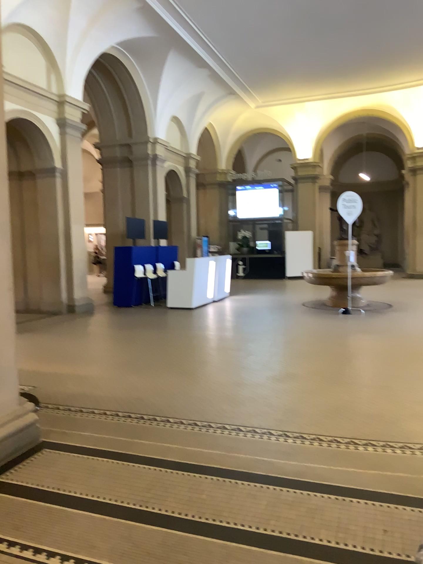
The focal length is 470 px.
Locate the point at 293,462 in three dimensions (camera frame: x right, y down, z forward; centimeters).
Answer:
(55, 124, 311)

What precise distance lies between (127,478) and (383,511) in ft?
4.94

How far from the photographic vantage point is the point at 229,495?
272 centimetres

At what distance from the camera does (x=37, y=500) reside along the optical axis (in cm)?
271

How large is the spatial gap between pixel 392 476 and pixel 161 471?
1.44 metres

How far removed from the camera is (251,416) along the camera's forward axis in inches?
156

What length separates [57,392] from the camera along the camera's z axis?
4492 millimetres

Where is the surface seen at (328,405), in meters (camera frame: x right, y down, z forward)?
(1.03, 1.14, 4.12)

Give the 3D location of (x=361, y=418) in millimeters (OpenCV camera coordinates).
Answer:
(1222, 1158, 3809)

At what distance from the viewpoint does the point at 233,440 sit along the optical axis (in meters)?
3.49

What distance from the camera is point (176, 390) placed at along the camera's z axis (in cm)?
459

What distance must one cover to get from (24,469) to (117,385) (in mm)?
1631

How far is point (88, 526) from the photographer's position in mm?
2434

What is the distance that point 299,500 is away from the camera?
266cm

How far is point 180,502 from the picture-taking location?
8.69ft
